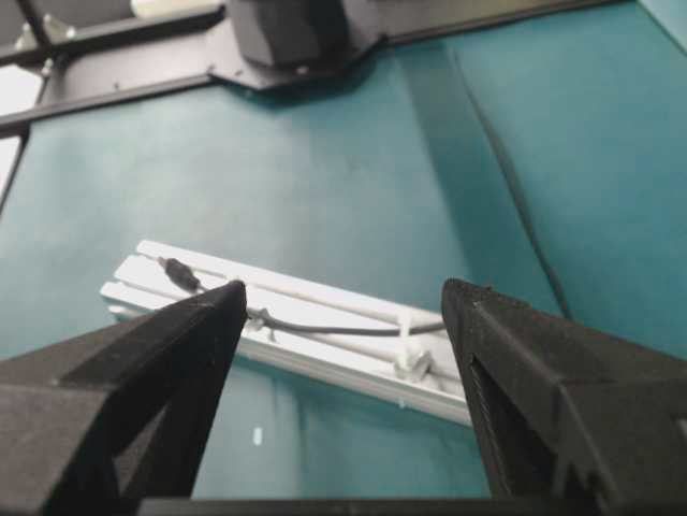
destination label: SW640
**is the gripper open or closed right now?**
it's open, with a wide gap between the two dark fingers.

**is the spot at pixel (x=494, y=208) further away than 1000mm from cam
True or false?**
false

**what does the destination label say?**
the destination label says SW640.

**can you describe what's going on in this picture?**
two dark gripper fingers reach in from the bottom of the view over a teal surface. beyond them is a long, pale, grooved bar with a dark cable running along it. dark frame parts run across the top, and another thin dark line, maybe a cable, is on the right.

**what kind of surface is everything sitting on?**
a flat teal-green surface

